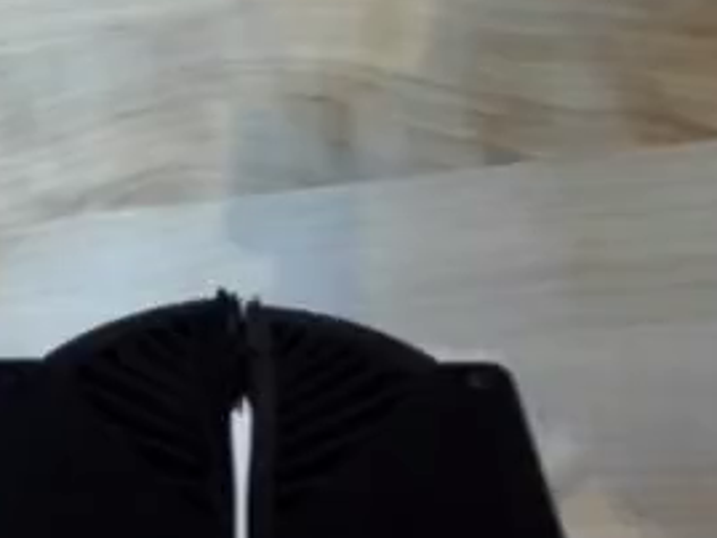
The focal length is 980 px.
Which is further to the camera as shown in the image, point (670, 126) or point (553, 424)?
point (553, 424)

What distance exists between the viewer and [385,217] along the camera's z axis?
24.8cm

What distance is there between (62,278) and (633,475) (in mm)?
162

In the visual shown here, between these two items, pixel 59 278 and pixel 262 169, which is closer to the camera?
pixel 262 169

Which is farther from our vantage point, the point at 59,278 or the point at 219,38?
the point at 59,278

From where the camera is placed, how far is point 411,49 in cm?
23.1

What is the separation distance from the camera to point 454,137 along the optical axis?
238 mm

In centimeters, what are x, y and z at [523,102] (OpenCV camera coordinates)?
(3.8, -3.9, 23.2)

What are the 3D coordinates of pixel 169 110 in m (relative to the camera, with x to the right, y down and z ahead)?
(-0.048, -0.041, 0.244)

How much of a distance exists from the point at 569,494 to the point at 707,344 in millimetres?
56

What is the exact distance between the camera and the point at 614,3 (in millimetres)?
221

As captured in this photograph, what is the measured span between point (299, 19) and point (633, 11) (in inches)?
2.92

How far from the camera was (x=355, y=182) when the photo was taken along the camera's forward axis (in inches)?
9.67

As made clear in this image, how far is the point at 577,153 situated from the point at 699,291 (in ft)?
0.148

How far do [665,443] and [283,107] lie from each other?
0.425ft

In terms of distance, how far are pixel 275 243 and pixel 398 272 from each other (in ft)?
0.107

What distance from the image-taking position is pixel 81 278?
0.267 metres

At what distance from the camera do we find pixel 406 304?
0.842ft

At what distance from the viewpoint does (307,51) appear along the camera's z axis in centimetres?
23.4

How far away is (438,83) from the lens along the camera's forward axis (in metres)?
0.233

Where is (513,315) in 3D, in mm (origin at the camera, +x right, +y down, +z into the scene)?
(38, 12, 254)
